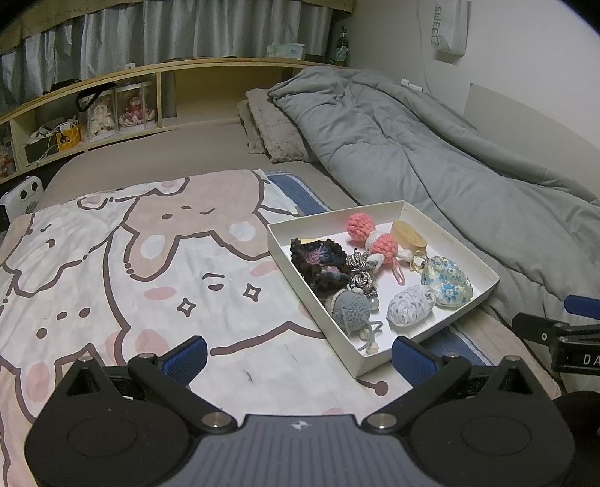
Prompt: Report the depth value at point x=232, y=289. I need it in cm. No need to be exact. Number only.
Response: 40

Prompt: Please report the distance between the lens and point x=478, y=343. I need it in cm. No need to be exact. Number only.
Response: 37

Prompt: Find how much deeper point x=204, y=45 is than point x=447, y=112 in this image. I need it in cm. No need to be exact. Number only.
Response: 19

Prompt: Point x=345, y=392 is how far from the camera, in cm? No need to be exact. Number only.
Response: 29

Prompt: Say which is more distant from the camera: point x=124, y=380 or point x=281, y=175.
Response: point x=281, y=175

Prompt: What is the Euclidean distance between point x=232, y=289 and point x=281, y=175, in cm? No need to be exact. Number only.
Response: 41

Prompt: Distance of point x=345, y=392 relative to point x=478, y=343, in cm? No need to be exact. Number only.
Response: 24

